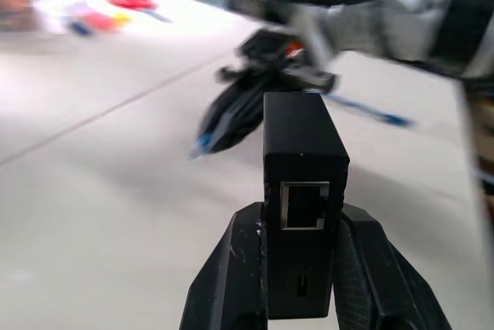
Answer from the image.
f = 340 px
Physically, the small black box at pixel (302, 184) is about 7 centimetres in length.
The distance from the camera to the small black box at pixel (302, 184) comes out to 8 centimetres.
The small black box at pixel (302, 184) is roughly 2 centimetres across.
